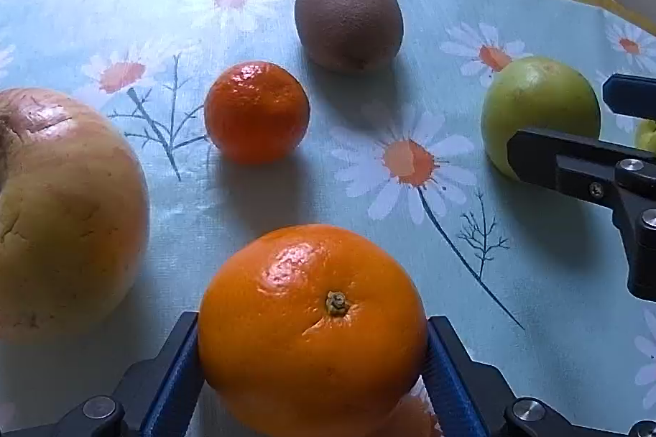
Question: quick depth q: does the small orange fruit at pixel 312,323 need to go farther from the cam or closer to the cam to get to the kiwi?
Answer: Farther

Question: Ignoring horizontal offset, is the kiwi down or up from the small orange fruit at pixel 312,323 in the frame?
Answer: Up

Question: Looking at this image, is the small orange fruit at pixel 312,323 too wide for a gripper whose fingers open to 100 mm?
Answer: No

